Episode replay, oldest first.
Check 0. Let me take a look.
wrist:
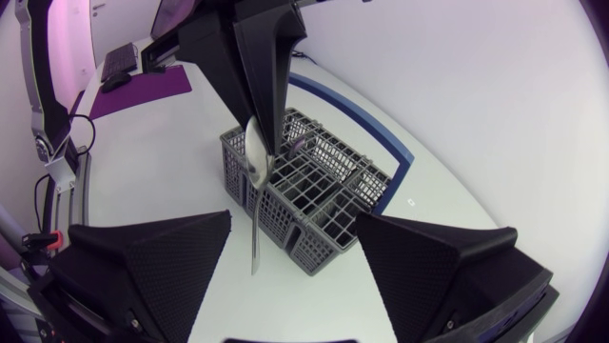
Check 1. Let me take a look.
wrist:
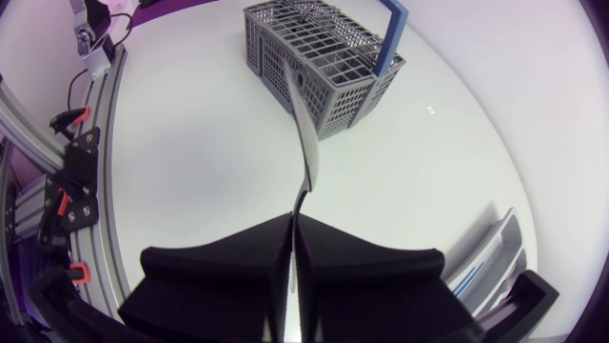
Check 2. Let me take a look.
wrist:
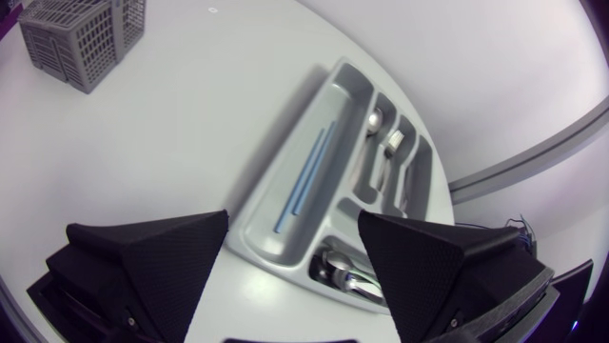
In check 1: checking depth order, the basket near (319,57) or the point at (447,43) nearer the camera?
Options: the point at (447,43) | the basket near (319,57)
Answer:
the basket near (319,57)
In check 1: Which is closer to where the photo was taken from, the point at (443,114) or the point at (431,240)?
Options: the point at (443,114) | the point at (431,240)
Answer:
the point at (431,240)
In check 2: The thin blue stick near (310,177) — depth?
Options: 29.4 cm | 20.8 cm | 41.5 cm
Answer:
29.4 cm
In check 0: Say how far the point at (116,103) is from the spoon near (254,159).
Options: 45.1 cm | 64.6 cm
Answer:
64.6 cm
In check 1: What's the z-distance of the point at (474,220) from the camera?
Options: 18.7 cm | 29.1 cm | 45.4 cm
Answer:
29.1 cm
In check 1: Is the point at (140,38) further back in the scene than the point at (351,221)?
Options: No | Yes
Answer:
Yes
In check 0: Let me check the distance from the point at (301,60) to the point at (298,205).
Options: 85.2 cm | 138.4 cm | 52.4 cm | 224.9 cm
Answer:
85.2 cm
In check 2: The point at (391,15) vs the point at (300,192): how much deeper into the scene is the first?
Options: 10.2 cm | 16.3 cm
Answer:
16.3 cm
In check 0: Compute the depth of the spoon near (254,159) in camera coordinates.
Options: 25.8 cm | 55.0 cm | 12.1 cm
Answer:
12.1 cm
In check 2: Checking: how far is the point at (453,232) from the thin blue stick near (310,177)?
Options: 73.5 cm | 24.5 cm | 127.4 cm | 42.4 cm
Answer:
24.5 cm
